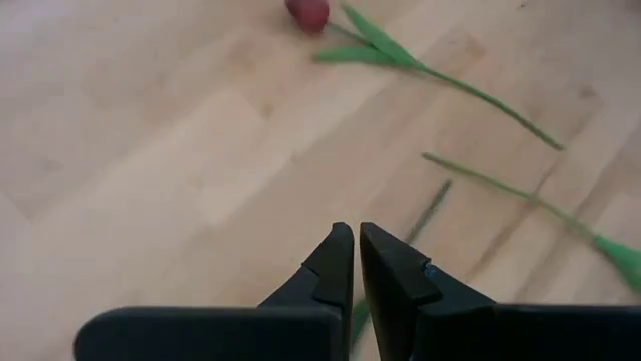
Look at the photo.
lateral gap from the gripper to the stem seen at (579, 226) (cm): right by 26.7
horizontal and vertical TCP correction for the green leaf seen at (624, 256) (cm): right by 31.7 and down by 13.8
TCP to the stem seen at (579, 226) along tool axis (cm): 21.7
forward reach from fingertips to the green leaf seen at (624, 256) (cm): 20.7
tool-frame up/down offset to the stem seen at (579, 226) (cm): down by 10.7
